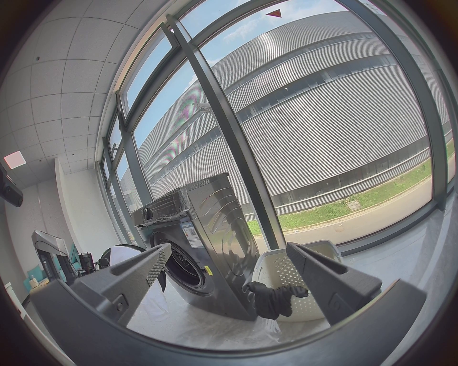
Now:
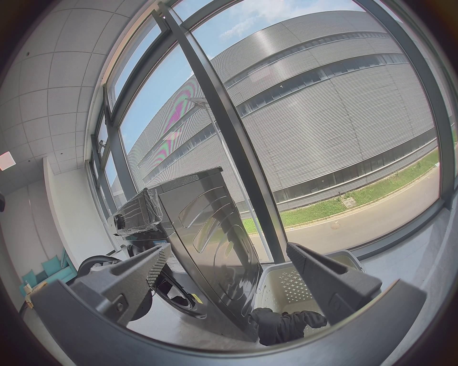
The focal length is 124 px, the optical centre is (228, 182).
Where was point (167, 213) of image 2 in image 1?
[192, 204]
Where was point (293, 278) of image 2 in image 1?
[285, 263]
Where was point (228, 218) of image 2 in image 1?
[232, 212]
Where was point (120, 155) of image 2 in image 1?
[133, 158]
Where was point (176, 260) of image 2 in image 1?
[197, 237]
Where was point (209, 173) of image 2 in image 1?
[218, 177]
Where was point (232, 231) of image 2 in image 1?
[235, 222]
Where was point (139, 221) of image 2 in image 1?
[171, 210]
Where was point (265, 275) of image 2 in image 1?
[261, 259]
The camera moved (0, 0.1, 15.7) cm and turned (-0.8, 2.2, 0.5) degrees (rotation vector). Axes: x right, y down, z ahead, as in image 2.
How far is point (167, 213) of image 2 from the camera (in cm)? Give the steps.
In image 1: (192, 204)
Lens distortion: too large to triangulate
Estimated depth ~ 28.3 cm
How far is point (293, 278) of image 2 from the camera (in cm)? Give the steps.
In image 1: (285, 263)
Lens distortion: too large to triangulate
Estimated depth ~ 44.3 cm
